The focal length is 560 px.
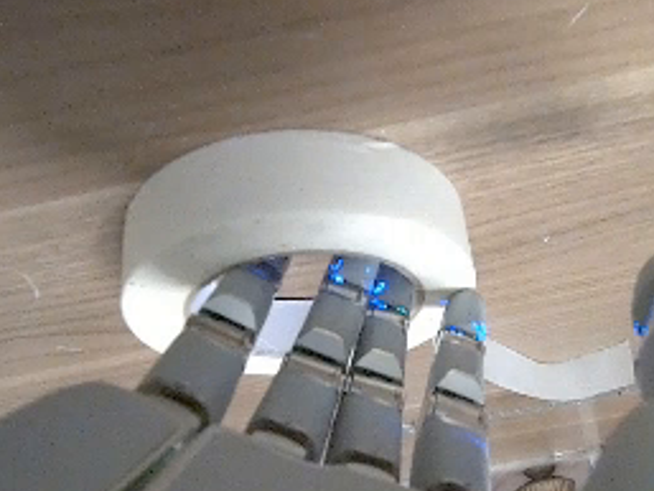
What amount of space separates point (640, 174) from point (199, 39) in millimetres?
148

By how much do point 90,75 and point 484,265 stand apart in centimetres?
15.9

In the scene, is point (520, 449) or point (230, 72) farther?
point (520, 449)

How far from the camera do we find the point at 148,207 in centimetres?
16.2

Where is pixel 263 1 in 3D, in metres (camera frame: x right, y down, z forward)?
(-0.012, -0.047, 0.131)

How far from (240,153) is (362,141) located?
1.29 inches

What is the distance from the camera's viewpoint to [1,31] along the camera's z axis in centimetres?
13.5

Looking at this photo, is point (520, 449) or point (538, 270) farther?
point (520, 449)

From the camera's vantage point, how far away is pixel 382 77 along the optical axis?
0.150m

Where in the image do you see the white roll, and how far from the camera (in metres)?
(296, 202), 0.138 metres

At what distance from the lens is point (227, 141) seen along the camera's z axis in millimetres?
157

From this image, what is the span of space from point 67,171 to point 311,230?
0.258ft

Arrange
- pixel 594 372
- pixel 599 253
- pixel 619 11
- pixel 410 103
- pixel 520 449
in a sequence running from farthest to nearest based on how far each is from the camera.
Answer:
pixel 520 449 → pixel 594 372 → pixel 599 253 → pixel 410 103 → pixel 619 11

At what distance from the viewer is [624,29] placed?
14.1 centimetres

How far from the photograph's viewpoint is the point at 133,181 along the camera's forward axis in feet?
0.580

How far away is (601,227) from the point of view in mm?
218

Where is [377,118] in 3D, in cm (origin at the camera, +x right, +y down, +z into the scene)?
(1.5, -3.1, 15.8)

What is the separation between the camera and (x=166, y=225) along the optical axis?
149 mm
